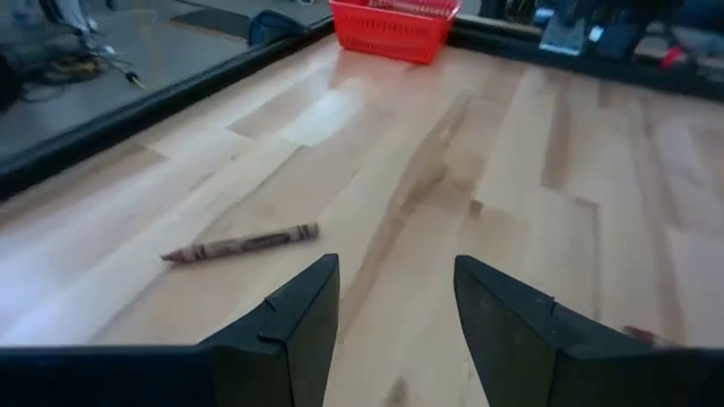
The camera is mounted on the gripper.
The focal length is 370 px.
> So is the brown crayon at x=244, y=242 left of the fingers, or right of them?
left
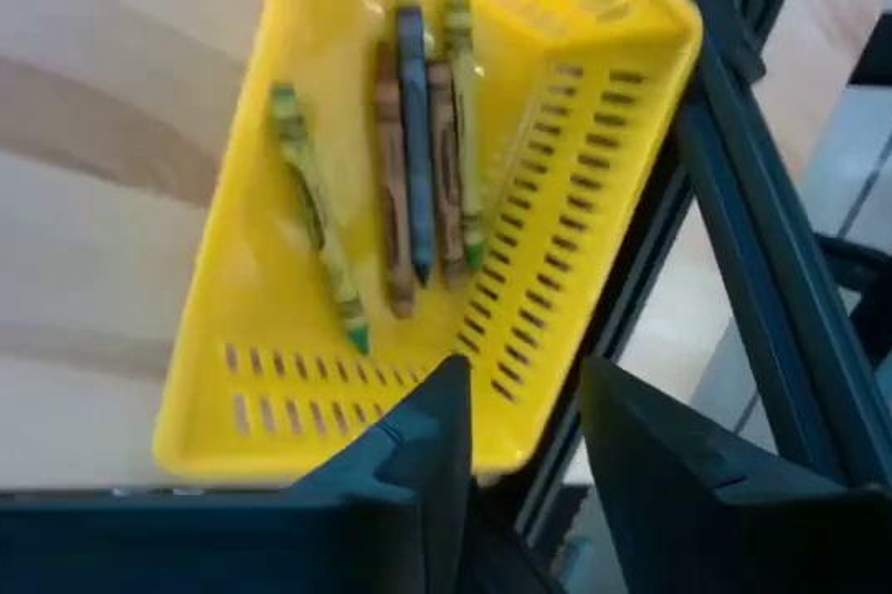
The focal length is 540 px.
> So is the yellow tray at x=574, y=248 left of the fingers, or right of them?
right
